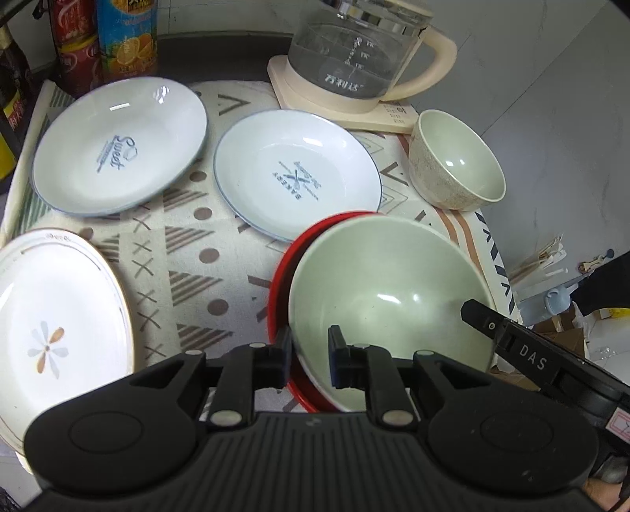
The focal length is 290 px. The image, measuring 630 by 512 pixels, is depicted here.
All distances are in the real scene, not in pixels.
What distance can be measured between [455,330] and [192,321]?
8.05 inches

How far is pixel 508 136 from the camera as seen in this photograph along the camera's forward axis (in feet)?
2.392

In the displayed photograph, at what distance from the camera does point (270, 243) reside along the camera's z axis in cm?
26.5

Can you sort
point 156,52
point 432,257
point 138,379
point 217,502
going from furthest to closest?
point 156,52 > point 432,257 > point 138,379 > point 217,502

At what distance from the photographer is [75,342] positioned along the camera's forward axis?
17.4 cm

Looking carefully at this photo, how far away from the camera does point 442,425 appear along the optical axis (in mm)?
54

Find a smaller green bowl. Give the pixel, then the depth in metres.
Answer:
[456,166], 0.374 metres

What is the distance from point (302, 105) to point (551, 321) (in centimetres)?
124.9

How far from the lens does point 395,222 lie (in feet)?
0.656

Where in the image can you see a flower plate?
(51, 327)

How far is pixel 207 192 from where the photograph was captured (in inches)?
10.45

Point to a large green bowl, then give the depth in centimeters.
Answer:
(389,299), 22.1 centimeters

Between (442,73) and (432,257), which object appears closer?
(432,257)

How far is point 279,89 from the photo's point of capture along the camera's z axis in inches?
12.84

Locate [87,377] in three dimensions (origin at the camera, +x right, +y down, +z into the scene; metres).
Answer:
(-0.177, 0.090, 0.168)

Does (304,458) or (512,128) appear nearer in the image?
(304,458)

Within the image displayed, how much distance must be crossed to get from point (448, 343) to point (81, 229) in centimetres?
33.2

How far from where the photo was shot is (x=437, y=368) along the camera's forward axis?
82 mm

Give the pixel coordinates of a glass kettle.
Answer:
(354,59)

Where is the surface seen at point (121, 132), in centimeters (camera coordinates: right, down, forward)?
(-21.6, -14.8, 25.8)

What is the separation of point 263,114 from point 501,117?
0.867m

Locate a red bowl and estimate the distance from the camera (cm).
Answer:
(279, 284), 17.0 cm
